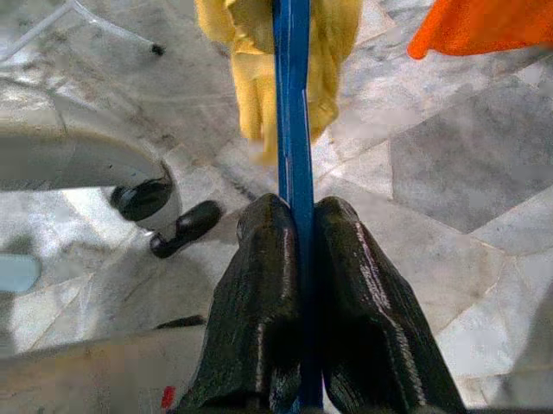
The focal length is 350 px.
How much more remote from the camera is the spot at pixel (83, 36) than the spot at pixel (286, 289)? Give it in metres.
0.936m
Looking at this photo, what's the depth of the spot at pixel (251, 215)? Give it in metres.
0.083m
How much distance lies between the spot at pixel (83, 36) and the spot at pixel (251, 215), point to point? Give it in metres.
1.172m
